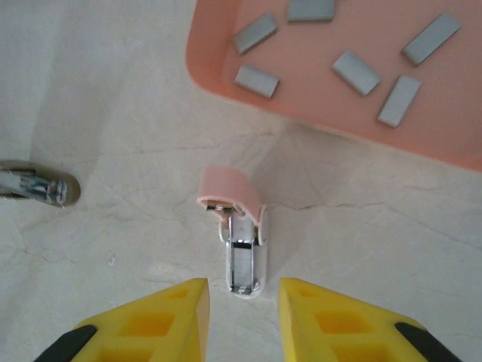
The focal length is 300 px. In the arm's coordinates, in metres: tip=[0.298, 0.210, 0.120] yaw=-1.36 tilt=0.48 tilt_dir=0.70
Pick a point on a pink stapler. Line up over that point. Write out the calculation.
Pink stapler: at (242, 250)
Spot straight below the gripper: (280, 227)
Offset right in the picture: about -0.022 m
Offset up in the picture: about -0.012 m
Picture right, in the arm's axes = (cos(yaw), sin(yaw)) = (cos(-1.36), sin(-1.36)) = (0.209, -0.978)
Picture up, in the arm's axes = (-sin(yaw), cos(yaw)) = (0.978, 0.209)
Move = offset right * picture right + offset up * picture up = -0.022 * (0.209, -0.978) + (-0.012) * (0.978, 0.209) = (-0.016, 0.019) m
Target = tip + move = (0.298, 0.210) + (-0.016, 0.019) = (0.282, 0.229) m
Length of the move = sqrt((-0.016)^2 + 0.019^2) = 0.025 m
Already lined up (within 0.02 m)? 0.025 >= 0.02, so no
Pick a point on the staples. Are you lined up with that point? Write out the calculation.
Staples: at (358, 73)
Spot straight below the gripper: (280, 227)
Offset right in the picture: about 0.048 m
Offset up in the picture: about 0.094 m
Picture right, in the arm's axes = (cos(yaw), sin(yaw)) = (cos(-1.36), sin(-1.36)) = (0.209, -0.978)
Picture up, in the arm's axes = (-sin(yaw), cos(yaw)) = (0.978, 0.209)
Move = offset right * picture right + offset up * picture up = 0.048 * (0.209, -0.978) + 0.094 * (0.978, 0.209) = (0.102, -0.027) m
Target = tip + move = (0.298, 0.210) + (0.102, -0.027) = (0.400, 0.183) m
Length of the move = sqrt(0.102^2 + (-0.027)^2) = 0.106 m
Lined up (within 0.02 m)? 0.106 >= 0.02, so no
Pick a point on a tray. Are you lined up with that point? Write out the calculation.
Tray: at (309, 68)
Spot straight below the gripper: (280, 227)
Offset right in the picture: about 0.020 m
Offset up in the picture: about 0.101 m
Picture right, in the arm's axes = (cos(yaw), sin(yaw)) = (cos(-1.36), sin(-1.36)) = (0.209, -0.978)
Picture up, in the arm's axes = (-sin(yaw), cos(yaw)) = (0.978, 0.209)
Move = offset right * picture right + offset up * picture up = 0.020 * (0.209, -0.978) + 0.101 * (0.978, 0.209) = (0.103, 0.002) m
Target = tip + move = (0.298, 0.210) + (0.103, 0.002) = (0.401, 0.212) m
Length of the move = sqrt(0.103^2 + 0.002^2) = 0.103 m
Lined up (within 0.02 m)? 0.103 >= 0.02, so no
